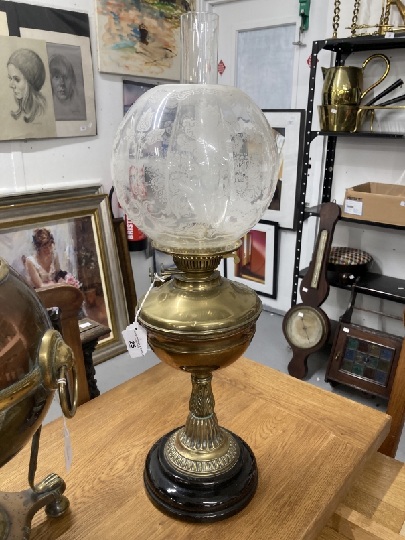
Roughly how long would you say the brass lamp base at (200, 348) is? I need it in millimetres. about 369 mm
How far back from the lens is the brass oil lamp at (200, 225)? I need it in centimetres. about 80.9 cm
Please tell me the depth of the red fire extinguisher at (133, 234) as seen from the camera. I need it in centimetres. about 235.6 cm
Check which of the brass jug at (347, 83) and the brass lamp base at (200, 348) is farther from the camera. the brass jug
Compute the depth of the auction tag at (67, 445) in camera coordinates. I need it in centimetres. about 79.4 cm
